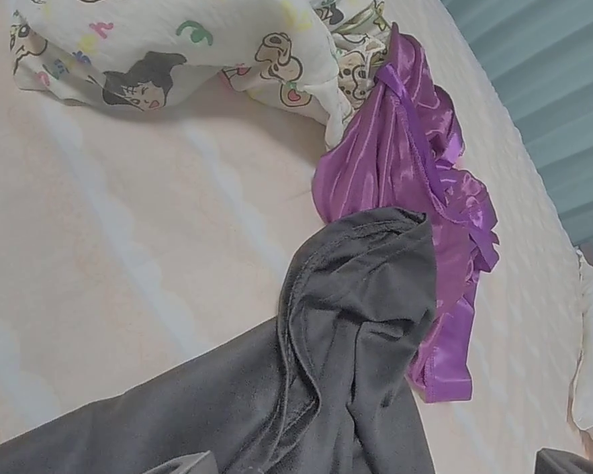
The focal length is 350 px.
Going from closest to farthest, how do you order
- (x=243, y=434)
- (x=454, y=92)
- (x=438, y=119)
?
(x=243, y=434) < (x=438, y=119) < (x=454, y=92)

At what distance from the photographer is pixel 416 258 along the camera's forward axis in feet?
0.749

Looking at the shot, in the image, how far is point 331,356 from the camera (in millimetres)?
210

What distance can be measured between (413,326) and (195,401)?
0.144 meters

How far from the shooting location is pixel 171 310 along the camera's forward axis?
177mm

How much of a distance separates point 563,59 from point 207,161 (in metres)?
1.425

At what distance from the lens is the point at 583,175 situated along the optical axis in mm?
1081

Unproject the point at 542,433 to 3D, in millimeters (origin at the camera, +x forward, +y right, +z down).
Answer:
(357, 337, 272)

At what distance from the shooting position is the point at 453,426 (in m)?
0.259

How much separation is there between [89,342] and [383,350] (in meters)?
0.175

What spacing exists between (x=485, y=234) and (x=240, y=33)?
277 mm

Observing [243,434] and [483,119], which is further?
[483,119]

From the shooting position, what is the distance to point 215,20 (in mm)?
174

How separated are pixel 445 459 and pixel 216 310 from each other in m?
0.227

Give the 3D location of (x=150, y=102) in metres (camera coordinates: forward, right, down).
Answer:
(0.204, -0.089, -0.081)

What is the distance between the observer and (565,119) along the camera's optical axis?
1065 mm

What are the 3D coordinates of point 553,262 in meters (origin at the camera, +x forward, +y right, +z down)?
(0.659, 0.585, 0.044)

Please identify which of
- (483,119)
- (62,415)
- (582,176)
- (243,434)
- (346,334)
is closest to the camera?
(62,415)

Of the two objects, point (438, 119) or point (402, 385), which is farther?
point (438, 119)

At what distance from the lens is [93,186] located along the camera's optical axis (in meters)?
0.178

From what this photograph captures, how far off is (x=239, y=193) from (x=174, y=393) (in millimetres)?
127

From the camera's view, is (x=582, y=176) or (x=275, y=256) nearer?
(x=275, y=256)

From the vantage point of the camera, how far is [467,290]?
332 mm
